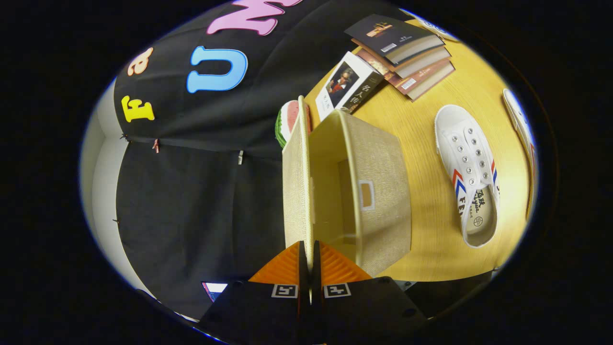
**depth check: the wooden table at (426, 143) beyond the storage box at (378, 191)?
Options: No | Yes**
Yes

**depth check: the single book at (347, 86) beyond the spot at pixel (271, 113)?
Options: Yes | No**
No

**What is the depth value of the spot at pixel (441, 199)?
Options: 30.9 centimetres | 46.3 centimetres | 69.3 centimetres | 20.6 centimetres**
20.6 centimetres

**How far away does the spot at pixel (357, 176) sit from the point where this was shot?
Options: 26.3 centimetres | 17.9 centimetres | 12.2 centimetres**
17.9 centimetres

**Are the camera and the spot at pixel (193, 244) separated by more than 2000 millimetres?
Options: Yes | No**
No

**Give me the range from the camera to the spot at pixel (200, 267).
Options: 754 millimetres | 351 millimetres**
754 millimetres

